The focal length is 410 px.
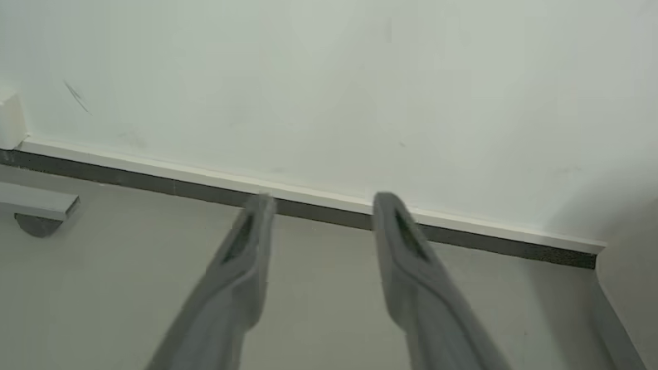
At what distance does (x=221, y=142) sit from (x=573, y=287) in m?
0.66

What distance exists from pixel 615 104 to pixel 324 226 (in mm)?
493

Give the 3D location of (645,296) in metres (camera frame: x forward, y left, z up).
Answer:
(0.556, -0.416, -0.147)

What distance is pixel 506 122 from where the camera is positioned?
623mm

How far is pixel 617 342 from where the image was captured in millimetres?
611

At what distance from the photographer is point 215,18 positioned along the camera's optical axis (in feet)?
1.71

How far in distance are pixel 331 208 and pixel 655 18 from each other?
1.796ft

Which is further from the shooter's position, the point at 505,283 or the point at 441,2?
the point at 505,283

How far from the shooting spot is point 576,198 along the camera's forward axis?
71.9cm

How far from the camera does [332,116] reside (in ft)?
2.03

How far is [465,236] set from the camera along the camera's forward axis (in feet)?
2.54

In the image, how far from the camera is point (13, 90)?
0.59 meters

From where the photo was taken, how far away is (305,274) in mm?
657

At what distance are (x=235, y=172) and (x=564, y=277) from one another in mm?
615

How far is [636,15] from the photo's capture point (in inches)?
20.23

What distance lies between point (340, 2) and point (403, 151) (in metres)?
0.26

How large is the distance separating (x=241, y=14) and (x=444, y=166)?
0.40m

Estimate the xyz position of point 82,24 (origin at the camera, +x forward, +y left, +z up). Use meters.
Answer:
(0.526, 0.344, 0.223)

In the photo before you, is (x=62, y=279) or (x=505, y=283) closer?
(x=62, y=279)

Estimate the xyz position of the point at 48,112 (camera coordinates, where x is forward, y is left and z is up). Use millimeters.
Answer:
(619, 453, 115)
